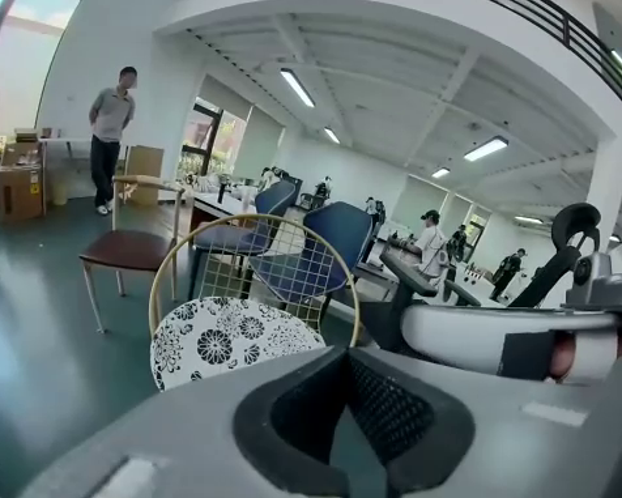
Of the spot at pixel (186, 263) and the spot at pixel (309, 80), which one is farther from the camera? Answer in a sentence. I think the spot at pixel (309, 80).
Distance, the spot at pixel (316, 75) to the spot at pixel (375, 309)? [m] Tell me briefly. Roughly 3.40 m.
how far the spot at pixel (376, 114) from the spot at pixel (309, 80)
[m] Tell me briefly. Approximately 1.37 m.
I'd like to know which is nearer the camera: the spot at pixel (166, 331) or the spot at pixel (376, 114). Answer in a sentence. The spot at pixel (166, 331) is closer.
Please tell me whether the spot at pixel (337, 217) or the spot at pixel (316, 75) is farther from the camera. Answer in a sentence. The spot at pixel (316, 75) is deeper.
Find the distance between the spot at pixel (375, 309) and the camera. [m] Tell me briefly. Roughly 0.82 m.
